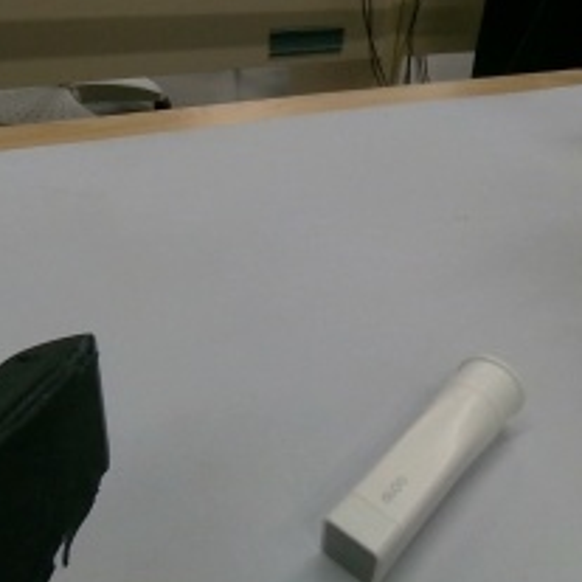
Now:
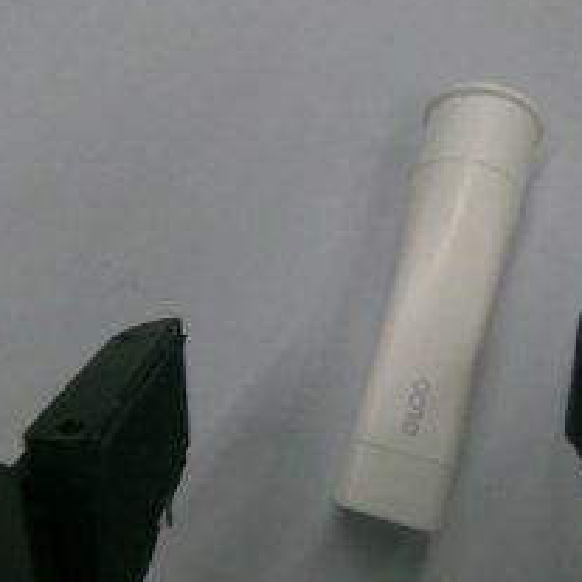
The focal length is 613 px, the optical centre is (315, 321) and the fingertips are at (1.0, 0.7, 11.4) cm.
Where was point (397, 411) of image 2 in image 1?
[382, 487]
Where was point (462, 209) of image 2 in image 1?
[462, 410]
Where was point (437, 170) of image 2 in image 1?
[455, 388]
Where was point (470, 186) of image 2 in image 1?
[473, 403]
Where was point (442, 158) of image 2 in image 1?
[462, 384]
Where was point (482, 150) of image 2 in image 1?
[485, 388]
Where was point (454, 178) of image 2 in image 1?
[465, 395]
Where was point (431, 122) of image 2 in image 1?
[461, 371]
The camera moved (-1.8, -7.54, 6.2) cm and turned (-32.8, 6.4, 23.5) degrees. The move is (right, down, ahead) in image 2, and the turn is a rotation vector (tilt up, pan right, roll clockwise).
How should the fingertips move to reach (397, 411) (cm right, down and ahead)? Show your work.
Same point in image 1: (382, 487)
Lens distortion: small
Without the rotation = (382, 487) rotated by (32.8, -6.4, -23.5) degrees = (302, 108)
Shift in y = 108 - 411 = -303 px
Pixels from centre = 108 - 321 = -213 px
Depth = (focal length × move down - pixels from centre × move ahead) / shift = (613 × (-7.54) - (-213) × 6.2) / (-303) = (-4622.02 - (-1320.6)) / (-303) = -3301.42 / (-303) = 10.9 cm
Right of the camera = (x - centre x) × depth / focal length = (397 - 315) × 10.9 / 613 = 1.5 cm
Down from the camera = (y - centre y) × depth / focal length = (411 - 321) × 10.9 / 613 = 1.6 cm
Offset = (right, down, depth) - fingertips = (1.5, 1.6, 10.9) - (1.0, 0.7, 11.4) = (0.5, 0.9, -0.5) cm
Between the fingers? yes
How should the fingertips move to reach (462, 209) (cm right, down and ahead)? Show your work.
Same point in image 1: (462, 410)
Lens distortion: small
Without the rotation = (462, 410) rotated by (32.8, -6.4, -23.5) degrees = (351, -8)
Shift in y = -8 - 209 = -217 px
Pixels from centre = -8 - 321 = -329 px
Depth = (focal length × move down - pixels from centre × move ahead) / shift = (613 × (-7.54) - (-329) × 6.2) / (-217) = (-4622.02 - (-2039.8)) / (-217) = -2582.22 / (-217) = 11.9 cm
Right of the camera = (x - centre x) × depth / focal length = (462 - 315) × 11.9 / 613 = 2.9 cm
Down from the camera = (y - centre y) × depth / focal length = (209 - 321) × 11.9 / 613 = -2.2 cm
Offset = (right, down, depth) - fingertips = (2.9, -2.2, 11.9) - (1.0, 0.7, 11.4) = (1.9, -2.9, 0.5) cm
Between the fingers? no
